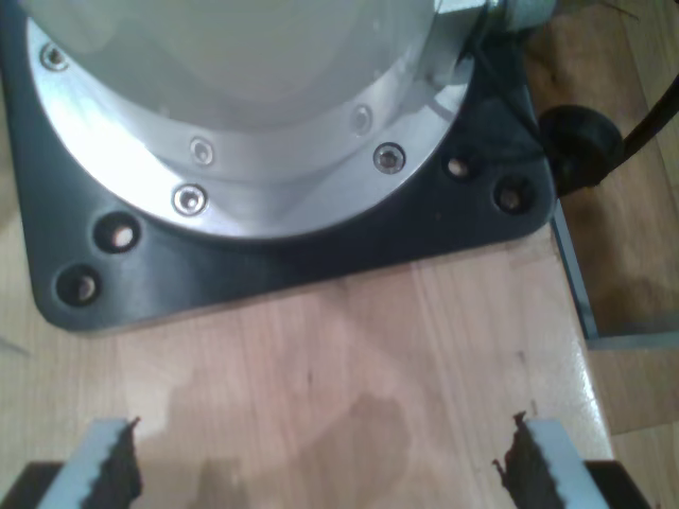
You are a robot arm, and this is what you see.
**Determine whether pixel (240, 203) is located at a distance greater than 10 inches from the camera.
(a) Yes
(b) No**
b

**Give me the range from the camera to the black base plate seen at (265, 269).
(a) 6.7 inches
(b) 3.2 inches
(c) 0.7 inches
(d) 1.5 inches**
a

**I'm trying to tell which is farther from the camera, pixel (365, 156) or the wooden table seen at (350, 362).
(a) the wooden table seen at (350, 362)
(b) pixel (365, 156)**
a

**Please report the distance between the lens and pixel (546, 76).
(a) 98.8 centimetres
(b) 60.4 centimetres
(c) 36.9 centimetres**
a

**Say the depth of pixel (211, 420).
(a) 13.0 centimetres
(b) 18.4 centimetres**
b

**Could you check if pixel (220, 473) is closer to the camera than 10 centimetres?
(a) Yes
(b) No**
b

